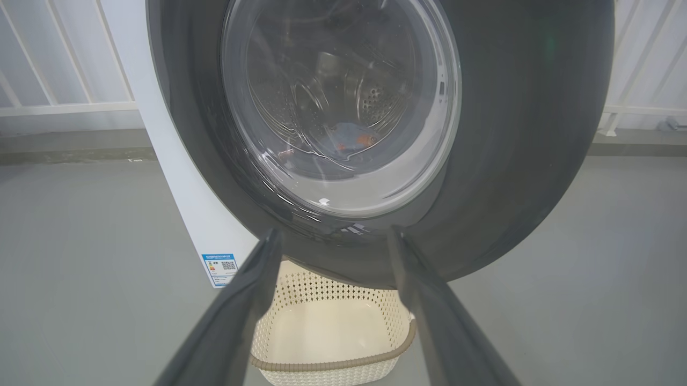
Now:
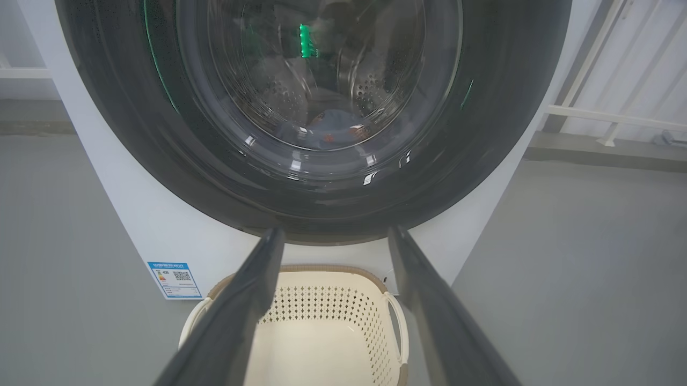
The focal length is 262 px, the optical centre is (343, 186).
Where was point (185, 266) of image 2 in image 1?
[232, 256]
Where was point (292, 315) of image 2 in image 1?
[318, 296]
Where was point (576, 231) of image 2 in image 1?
[576, 217]
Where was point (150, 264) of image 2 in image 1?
[203, 256]
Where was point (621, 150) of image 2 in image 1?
[623, 140]
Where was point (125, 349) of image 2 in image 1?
[184, 328]
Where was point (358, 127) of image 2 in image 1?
[365, 136]
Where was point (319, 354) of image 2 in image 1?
[343, 327]
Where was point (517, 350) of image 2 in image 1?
[516, 320]
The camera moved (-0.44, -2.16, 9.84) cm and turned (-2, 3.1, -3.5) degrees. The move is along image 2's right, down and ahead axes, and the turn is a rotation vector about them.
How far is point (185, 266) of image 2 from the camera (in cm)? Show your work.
Match in image 1: (232, 256)
Lens distortion: small
With the camera's turn undone = (232, 256) rotated by (2, -3.1, 3.5) degrees = (212, 240)
Disparity in x = 212 − 185 = 27 px
Pixels from centre = 212 − 343 = -131 px
Depth = (focal length × move right − pixels from centre × move ahead) ÷ disparity = (262 × (-0.44) − (-131) × 9.84) ÷ 27 = (-115.28 − (-1289.04)) ÷ 27 = 1173.76 ÷ 27 = 43.5 cm
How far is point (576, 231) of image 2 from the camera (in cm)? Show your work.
Match in image 1: (576, 217)
Lens distortion: too large to triangulate
Depth ≈ 80.5 cm
